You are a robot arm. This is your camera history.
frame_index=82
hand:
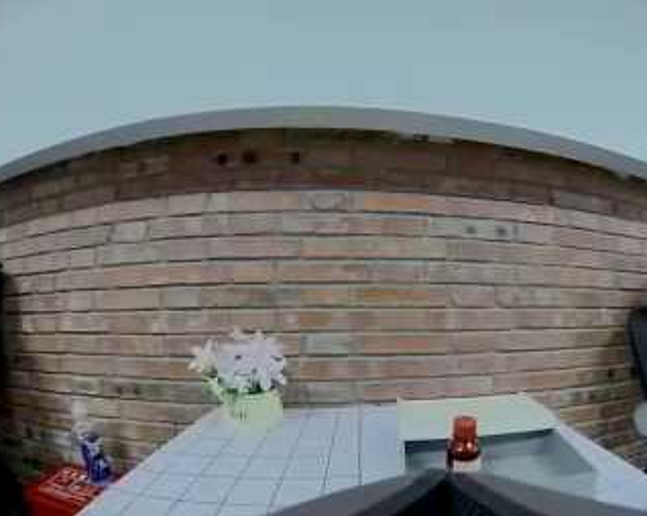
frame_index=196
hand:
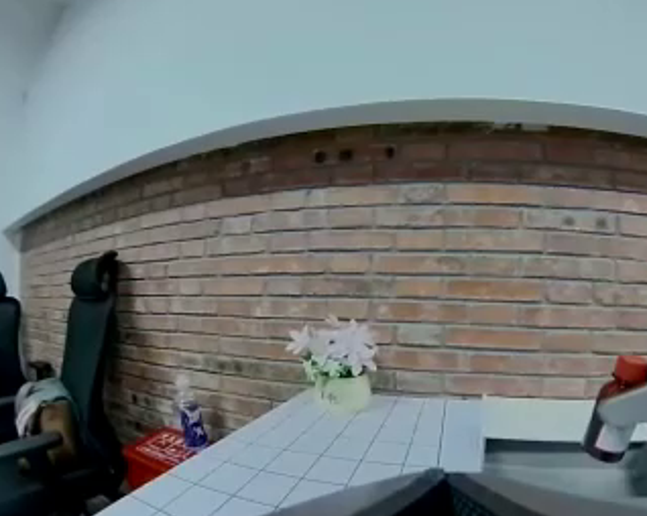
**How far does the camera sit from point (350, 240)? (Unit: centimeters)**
80.6 cm

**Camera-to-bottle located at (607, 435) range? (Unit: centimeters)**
15.7 cm

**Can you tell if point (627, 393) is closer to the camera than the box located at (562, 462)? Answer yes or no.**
Yes

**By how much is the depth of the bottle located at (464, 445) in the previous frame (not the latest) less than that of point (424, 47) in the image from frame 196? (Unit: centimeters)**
35.1 cm

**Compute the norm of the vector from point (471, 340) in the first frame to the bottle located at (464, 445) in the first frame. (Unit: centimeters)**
43.9 cm

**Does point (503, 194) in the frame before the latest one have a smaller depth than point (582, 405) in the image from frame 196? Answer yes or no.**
No

